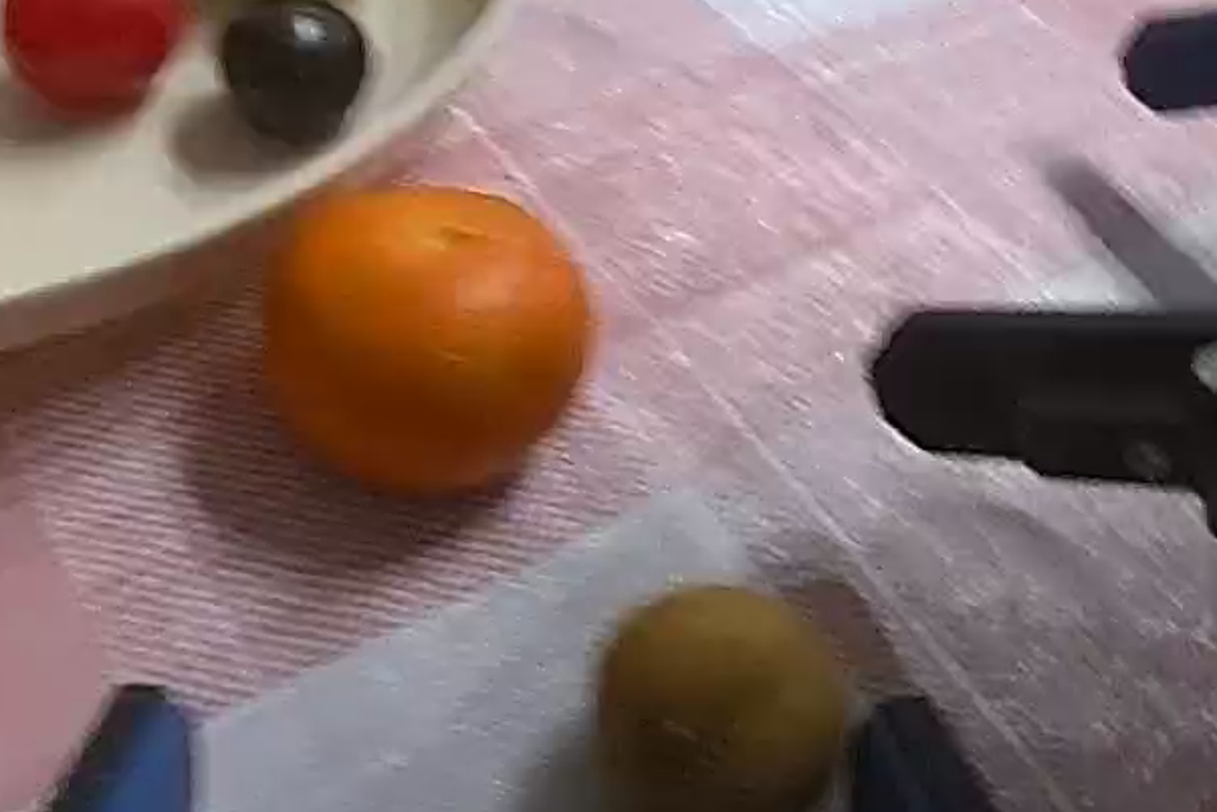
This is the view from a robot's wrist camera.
### Sharing only one half of the picture, left or right, which half would mostly leave out the cream plate near (43, 227)?
Right

### If this photo were rotated a quarter turn anticlockwise, which part would the cream plate near (43, 227) end up in, bottom or top?
Bottom

### Which has less clearance from the photo's bottom edge, the orange near (424, 318) or the small brown-yellow fruit near (715, 683)?
The small brown-yellow fruit

### A vertical partition drawn in the image halfway between the orange near (424, 318) and the small brown-yellow fruit near (715, 683) splits the picture in two. Which part holds the orange near (424, 318): left or right?
Left

